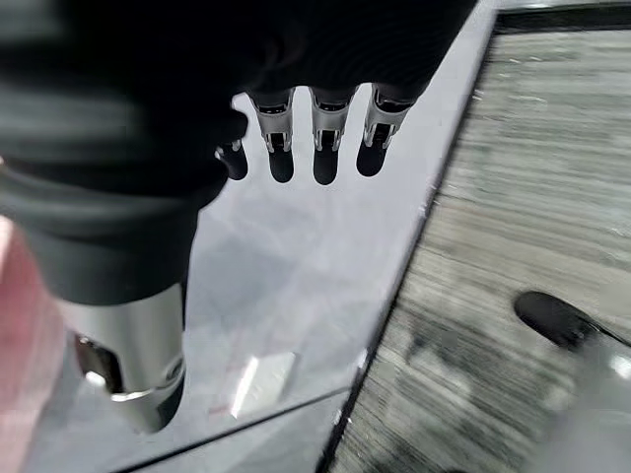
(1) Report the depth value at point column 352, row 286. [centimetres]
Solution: It's roughly 53.1 cm from the lens.
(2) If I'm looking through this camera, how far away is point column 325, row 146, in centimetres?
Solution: I'd say 15.4 cm.
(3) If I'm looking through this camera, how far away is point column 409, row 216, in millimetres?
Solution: About 606 mm.
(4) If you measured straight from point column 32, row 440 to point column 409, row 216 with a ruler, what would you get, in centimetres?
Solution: 59.9 cm
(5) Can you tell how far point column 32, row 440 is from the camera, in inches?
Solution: Depth: 9.3 in.
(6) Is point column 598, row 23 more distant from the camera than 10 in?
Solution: yep
